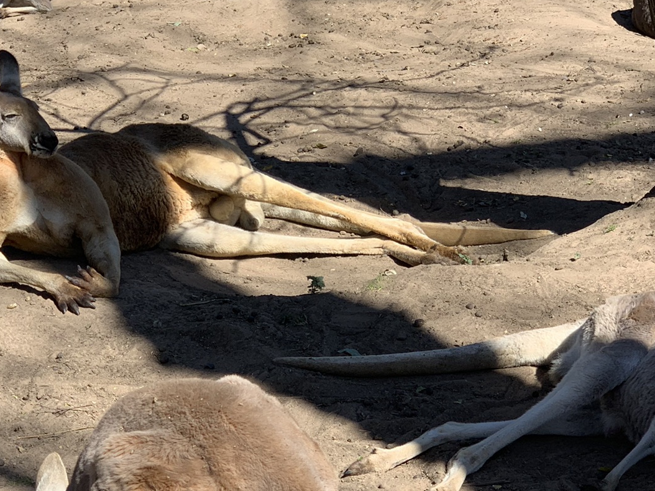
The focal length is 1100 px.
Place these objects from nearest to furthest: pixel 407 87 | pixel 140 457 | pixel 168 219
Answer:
1. pixel 140 457
2. pixel 168 219
3. pixel 407 87

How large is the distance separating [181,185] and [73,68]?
228cm

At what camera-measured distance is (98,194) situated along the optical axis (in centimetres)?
561

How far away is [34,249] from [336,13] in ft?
13.4

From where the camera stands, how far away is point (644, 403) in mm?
4138

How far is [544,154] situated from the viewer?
22.6 feet

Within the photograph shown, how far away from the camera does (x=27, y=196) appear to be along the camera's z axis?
214 inches

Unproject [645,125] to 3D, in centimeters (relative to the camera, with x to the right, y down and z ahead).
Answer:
(199, -75, 707)

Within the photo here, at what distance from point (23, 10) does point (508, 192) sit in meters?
4.78

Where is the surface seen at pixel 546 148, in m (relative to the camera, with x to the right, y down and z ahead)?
(1.36, -0.60, 6.95)

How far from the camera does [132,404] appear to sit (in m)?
2.86

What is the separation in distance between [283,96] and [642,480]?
4389 mm

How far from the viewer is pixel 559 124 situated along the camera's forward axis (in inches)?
282

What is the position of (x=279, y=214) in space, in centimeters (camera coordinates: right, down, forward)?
(-28, -18, 639)

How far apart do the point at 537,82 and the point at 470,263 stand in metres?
2.35

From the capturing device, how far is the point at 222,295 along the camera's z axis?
5.47 meters

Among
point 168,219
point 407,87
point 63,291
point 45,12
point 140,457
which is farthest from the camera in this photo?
point 45,12

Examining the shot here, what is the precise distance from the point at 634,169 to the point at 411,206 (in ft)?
4.31

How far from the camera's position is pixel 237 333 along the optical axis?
487 centimetres

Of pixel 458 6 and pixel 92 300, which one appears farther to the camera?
pixel 458 6

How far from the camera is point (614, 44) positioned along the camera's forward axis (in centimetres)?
826

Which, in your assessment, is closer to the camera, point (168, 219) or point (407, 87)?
point (168, 219)

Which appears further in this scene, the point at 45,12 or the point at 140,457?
the point at 45,12
